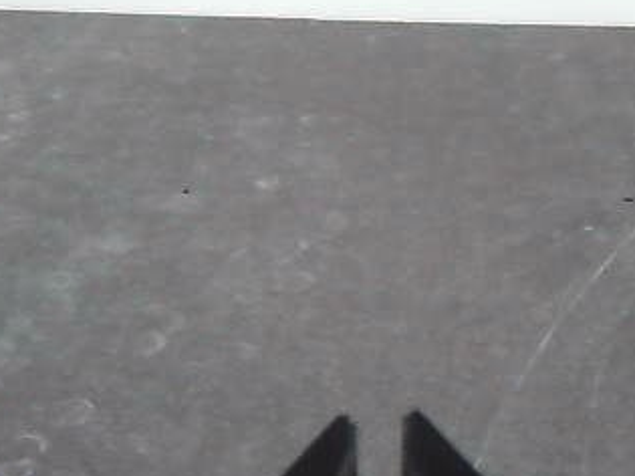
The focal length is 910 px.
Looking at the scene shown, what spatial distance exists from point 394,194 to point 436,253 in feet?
0.195

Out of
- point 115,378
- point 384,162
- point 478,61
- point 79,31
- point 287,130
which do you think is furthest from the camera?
point 79,31

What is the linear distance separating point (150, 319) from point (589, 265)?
196mm

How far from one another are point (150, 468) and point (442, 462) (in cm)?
21.4

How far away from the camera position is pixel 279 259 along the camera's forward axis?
413mm

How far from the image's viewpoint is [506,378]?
34.0 centimetres

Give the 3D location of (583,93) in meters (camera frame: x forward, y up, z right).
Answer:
(0.588, 0.095, 0.175)

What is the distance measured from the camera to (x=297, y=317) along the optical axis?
374 mm

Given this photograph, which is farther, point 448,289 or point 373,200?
point 373,200

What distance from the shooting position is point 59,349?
1.165ft

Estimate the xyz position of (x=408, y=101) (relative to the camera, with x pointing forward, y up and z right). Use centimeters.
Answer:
(57.4, 8.7, 5.8)

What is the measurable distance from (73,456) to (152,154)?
23.0cm

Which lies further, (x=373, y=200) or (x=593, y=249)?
(x=373, y=200)

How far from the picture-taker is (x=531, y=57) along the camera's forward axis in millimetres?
649

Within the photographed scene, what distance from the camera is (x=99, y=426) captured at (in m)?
0.319

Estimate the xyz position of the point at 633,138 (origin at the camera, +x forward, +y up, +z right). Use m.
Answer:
(0.527, 0.059, 0.187)

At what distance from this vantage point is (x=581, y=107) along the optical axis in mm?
567

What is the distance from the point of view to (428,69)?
0.626 meters

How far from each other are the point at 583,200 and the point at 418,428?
1.209 feet

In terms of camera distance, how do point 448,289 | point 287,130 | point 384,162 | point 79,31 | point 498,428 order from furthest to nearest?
point 79,31
point 287,130
point 384,162
point 448,289
point 498,428

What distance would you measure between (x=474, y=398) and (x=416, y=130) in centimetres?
24.0

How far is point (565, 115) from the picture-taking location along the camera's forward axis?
0.557 m

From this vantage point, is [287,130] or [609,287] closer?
[609,287]
